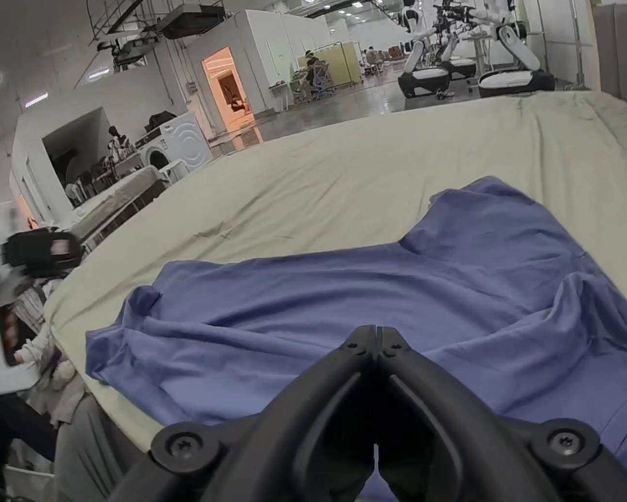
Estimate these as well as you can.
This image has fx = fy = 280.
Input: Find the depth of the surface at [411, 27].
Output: about 2.62 metres
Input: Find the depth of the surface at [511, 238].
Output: about 0.25 metres
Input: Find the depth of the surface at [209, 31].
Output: about 5.90 metres
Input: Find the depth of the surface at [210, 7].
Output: about 5.05 metres
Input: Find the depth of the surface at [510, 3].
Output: about 1.16 metres
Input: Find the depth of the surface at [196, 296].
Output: about 0.40 metres
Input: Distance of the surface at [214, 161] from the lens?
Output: about 1.36 metres
